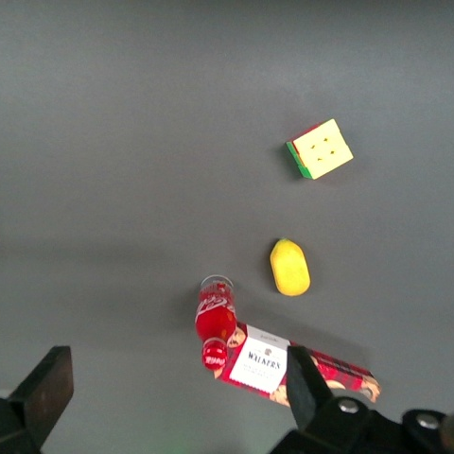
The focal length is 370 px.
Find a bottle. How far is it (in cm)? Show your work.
Pixel: (216, 316)
Edges: (195, 323), (235, 323)
Size in pixels = 235 - 195 = 40 px
Real size ~ 4.9 cm
Depth = focal length * real size / size in pixels = 370 * 4.9 / 40 = 45.3 cm
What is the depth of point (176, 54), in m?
0.49
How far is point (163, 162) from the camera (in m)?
0.52
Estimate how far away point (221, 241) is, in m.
0.54
